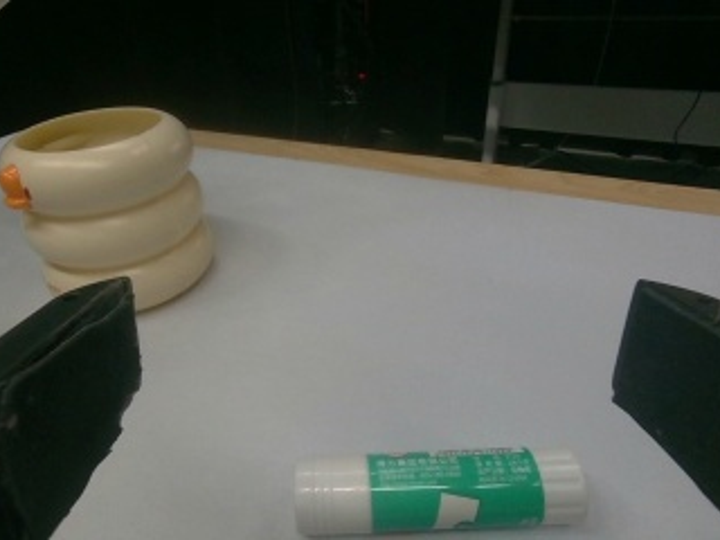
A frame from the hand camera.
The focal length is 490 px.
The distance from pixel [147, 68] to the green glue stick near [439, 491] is 132.7 cm.
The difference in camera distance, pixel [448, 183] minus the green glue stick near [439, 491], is 25.6 cm.
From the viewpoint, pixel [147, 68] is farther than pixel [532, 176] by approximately 73.5 cm.
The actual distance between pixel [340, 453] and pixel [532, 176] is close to 36.0 cm.
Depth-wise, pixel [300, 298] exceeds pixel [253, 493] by 10.4 cm.
